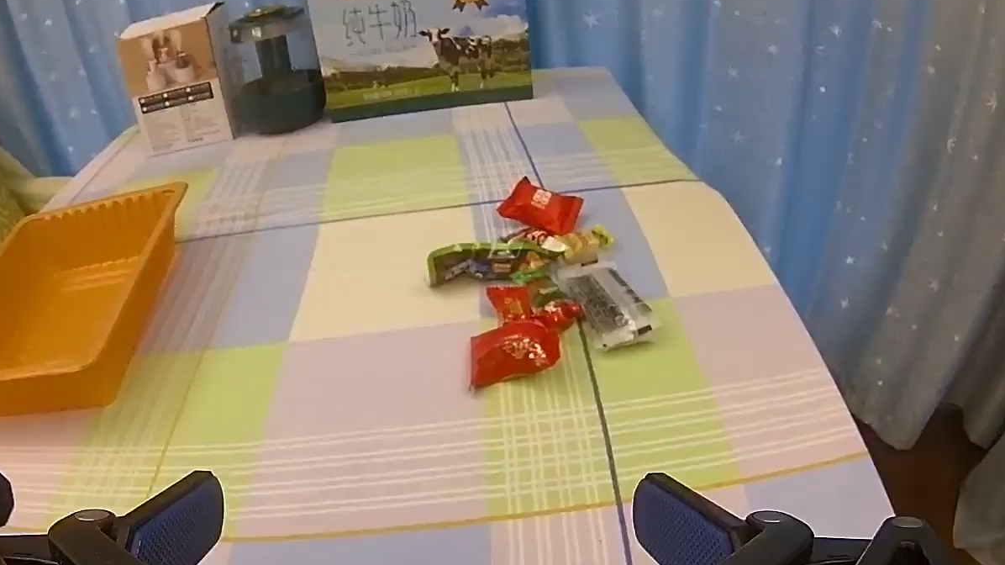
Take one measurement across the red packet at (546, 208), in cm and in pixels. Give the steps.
Real span ≈ 6.4 cm
Edge pixels: (510, 195), (576, 220)
Apparent span = √((576 - 510)² + (220 - 195)²) = 71 px
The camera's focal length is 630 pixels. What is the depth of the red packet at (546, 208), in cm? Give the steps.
Distance from the camera = focal length · real span / apparent span = 630 · 6.4 / 71 = 56.8 cm
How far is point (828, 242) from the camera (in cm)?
105.9
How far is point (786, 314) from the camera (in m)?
0.428
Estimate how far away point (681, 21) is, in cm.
83.5
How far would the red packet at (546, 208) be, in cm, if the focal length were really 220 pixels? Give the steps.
Distance from the camera = focal length · real span / apparent span = 220 · 6.4 / 71 = 19.8 cm
